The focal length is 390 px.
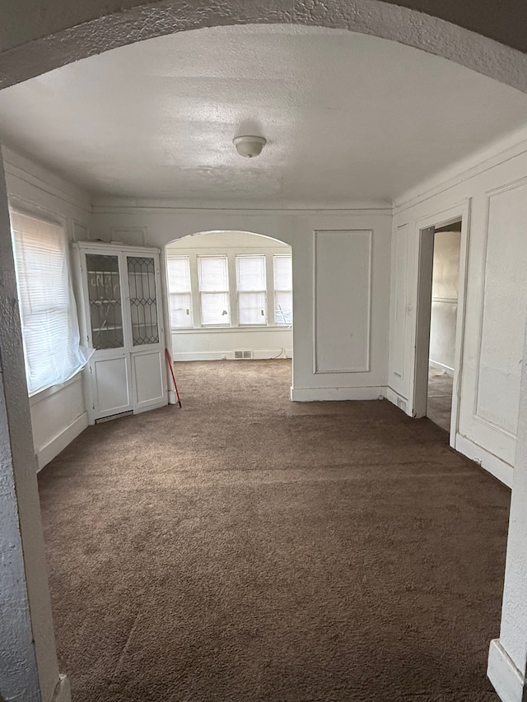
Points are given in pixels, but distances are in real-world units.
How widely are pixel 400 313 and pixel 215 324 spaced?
4.50 meters

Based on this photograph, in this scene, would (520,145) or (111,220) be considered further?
(111,220)

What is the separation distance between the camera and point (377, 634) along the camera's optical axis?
1738 millimetres

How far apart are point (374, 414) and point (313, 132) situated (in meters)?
3.20

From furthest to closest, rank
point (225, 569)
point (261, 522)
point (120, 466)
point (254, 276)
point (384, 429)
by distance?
point (254, 276) > point (384, 429) > point (120, 466) > point (261, 522) > point (225, 569)

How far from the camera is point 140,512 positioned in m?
2.73

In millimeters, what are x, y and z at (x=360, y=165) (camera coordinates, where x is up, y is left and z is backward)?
(1662, -864, -3482)

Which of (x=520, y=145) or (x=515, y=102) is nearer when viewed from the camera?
(x=515, y=102)

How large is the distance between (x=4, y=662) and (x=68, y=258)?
12.2 feet

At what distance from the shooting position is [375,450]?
368 cm

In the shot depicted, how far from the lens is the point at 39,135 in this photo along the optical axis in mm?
2771

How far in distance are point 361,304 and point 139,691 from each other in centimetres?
454

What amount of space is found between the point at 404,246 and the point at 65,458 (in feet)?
14.2

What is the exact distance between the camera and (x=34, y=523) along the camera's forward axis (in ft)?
4.00

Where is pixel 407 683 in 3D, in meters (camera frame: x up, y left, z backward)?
(-1.30, -0.56, -1.52)

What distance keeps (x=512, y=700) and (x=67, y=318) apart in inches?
163

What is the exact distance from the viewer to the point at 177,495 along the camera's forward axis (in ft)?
9.67

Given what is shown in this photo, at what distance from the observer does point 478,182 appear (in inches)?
128

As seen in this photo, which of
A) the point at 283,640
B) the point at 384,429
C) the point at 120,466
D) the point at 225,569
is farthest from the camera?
the point at 384,429

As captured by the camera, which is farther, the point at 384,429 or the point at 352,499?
the point at 384,429

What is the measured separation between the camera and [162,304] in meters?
5.10

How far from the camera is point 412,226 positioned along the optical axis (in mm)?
4453

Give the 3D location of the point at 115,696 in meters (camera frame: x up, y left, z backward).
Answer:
(-1.33, 0.57, -1.50)
